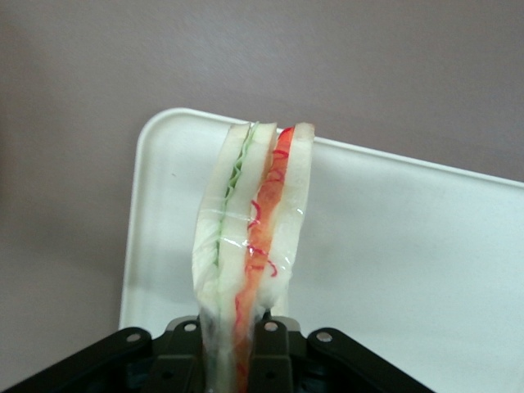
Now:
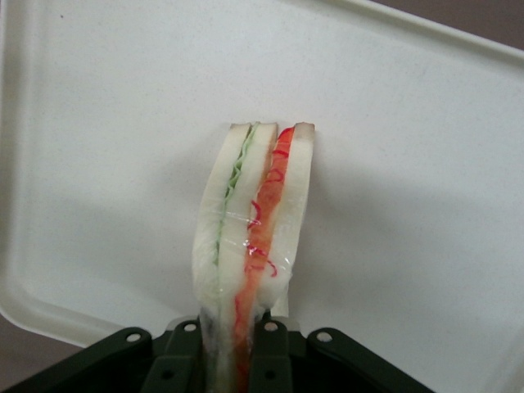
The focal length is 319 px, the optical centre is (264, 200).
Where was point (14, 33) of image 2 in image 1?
[141, 189]
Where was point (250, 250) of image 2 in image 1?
moved
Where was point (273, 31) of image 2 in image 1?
[335, 174]
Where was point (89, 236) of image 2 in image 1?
hidden
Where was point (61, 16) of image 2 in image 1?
[176, 174]
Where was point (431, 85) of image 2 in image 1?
[450, 200]
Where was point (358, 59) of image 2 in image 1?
[398, 187]
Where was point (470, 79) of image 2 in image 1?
[477, 194]
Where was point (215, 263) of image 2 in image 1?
moved
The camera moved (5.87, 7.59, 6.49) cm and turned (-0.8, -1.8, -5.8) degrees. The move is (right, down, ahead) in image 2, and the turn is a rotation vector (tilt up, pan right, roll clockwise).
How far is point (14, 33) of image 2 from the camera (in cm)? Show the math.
In image 1: (141, 189)
Lens distortion: small
Corrected for the turn = (141, 189) rotated by (0.8, 1.8, 5.8) degrees = (154, 173)
Parallax in x = 154 - 14 = 140 px
Pixels from centre = 154 - 264 = -110 px
Depth = (focal length × move right - pixels from centre × move ahead) / parallax = (319 × 5.87 - (-110) × 6.49) / 140 = (1872.53 - (-713.9)) / 140 = 2586.43 / 140 = 18.5 cm
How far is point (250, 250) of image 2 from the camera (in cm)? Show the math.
In image 1: it moved, so can't triangulate
Depth by eye ≈ 13.1 cm
